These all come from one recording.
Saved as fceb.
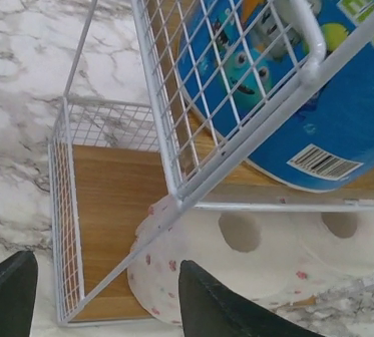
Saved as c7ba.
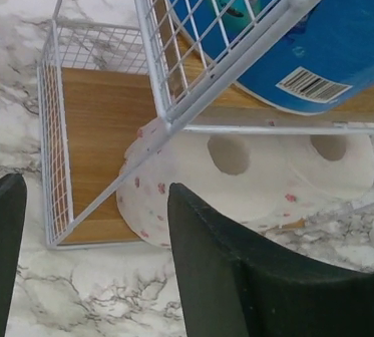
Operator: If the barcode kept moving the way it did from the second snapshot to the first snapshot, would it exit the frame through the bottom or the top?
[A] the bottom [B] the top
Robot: A
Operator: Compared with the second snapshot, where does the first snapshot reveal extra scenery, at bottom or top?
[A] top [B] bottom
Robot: A
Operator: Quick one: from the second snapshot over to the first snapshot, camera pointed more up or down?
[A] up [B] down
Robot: A
